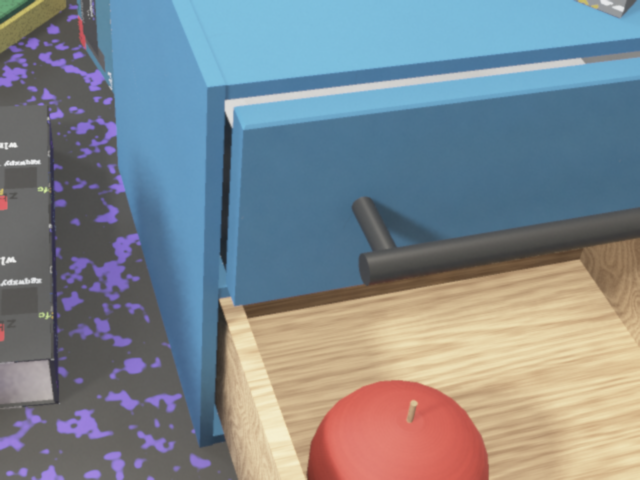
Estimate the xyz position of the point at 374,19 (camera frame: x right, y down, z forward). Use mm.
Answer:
(19, -76, 373)

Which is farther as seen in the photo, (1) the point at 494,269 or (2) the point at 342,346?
(1) the point at 494,269

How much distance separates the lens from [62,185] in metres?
0.58

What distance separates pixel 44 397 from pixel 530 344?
22.6 centimetres

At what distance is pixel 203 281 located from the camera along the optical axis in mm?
395

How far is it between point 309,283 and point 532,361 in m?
0.16

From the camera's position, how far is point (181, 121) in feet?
1.27

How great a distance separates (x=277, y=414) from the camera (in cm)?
39.1

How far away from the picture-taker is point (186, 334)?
453 millimetres

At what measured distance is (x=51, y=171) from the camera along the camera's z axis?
55.6 cm

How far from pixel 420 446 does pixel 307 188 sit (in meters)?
0.10

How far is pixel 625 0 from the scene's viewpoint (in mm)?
382

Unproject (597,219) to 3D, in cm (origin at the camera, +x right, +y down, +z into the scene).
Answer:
(9.6, -0.7, 37.4)

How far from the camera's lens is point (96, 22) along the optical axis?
2.074ft

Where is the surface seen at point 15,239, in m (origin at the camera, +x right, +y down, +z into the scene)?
(-0.142, 0.000, 0.504)

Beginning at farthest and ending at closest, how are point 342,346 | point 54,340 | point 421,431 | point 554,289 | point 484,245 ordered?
1. point 554,289
2. point 342,346
3. point 54,340
4. point 421,431
5. point 484,245

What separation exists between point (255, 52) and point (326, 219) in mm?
63

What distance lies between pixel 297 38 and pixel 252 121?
4.0 centimetres

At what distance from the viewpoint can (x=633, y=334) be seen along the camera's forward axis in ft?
1.72

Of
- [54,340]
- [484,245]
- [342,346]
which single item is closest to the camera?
[484,245]

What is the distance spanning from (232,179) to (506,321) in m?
0.21

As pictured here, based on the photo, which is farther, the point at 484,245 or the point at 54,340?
the point at 54,340
